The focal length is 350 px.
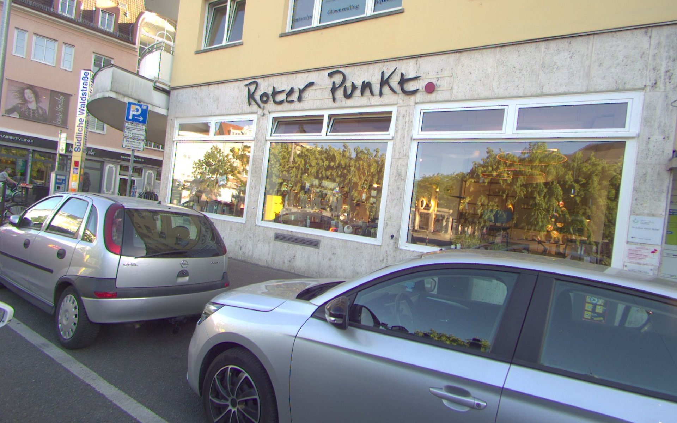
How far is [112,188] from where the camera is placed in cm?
2422

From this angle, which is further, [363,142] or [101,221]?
[363,142]

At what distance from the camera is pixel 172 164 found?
10084 mm

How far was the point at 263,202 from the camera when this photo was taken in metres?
8.25

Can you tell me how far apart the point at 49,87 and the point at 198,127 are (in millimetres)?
18241

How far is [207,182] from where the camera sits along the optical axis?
1123 cm

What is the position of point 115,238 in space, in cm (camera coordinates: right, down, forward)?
(-213, 16, 330)

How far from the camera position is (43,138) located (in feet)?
71.4

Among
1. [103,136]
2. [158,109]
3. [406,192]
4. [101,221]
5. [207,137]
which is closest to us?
[101,221]

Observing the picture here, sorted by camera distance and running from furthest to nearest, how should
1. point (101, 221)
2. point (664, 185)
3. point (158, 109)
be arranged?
point (158, 109)
point (664, 185)
point (101, 221)

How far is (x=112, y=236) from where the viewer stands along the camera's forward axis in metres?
3.26

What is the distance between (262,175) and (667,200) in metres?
7.23

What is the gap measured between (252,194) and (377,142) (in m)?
3.37

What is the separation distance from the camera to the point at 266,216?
8477 millimetres

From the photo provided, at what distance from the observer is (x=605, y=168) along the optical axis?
804cm

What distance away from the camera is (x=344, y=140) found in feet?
23.5

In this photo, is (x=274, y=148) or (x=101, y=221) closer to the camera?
(x=101, y=221)

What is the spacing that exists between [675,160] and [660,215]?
2.26 feet

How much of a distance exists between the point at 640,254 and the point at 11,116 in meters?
29.3

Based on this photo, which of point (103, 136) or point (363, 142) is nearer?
point (363, 142)

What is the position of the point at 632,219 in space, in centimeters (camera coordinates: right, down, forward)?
(402, -2, 478)

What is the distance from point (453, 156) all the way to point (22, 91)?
2554cm

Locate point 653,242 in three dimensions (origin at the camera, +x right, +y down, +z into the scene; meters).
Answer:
(4.19, 0.27, 4.65)
